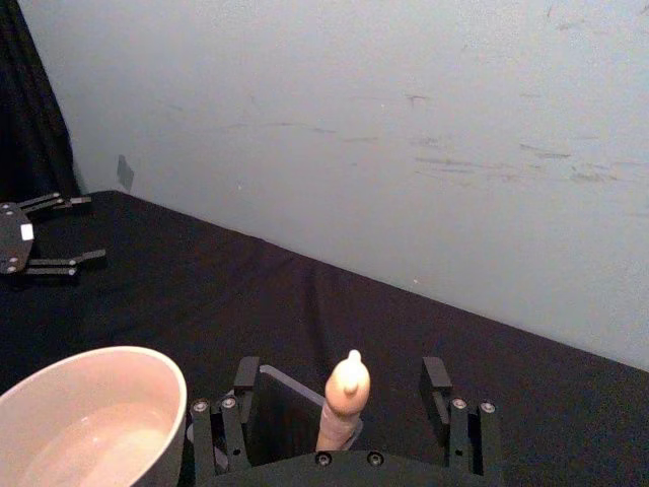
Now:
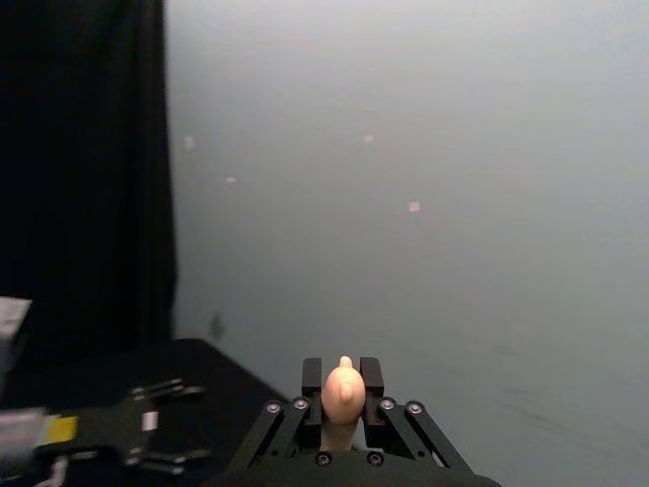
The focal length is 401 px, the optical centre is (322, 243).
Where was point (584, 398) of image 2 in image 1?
[490, 127]
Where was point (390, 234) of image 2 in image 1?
out of view
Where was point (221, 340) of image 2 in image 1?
[133, 185]
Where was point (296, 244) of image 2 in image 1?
[180, 42]
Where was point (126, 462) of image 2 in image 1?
[5, 270]
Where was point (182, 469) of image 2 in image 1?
[76, 269]
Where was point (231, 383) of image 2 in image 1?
[150, 220]
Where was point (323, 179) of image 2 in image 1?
out of view
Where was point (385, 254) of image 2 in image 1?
[278, 22]
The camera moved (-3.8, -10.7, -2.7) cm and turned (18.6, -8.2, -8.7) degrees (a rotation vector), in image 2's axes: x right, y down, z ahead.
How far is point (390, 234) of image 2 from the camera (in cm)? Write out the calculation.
Match in image 1: out of view, so can't triangulate
Depth by eye ≈ 51.7 cm
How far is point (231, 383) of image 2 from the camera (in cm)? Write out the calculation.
Match in image 1: (150, 220)
Lens distortion: small
Corrected for the turn = (150, 220) rotated by (-18.6, 8.2, 8.7) degrees = (207, 329)
Shift in y = 329 - 383 = -54 px
Pixels from centre = 329 - 243 = 86 px
Depth = (focal length · move down - pixels from centre · move ahead) / shift = (401 · (-10.7) - 86 · (-2.7)) / (-54) = (-4290.7 - (-232.2)) / (-54) = -4058.5 / (-54) = 75.2 cm
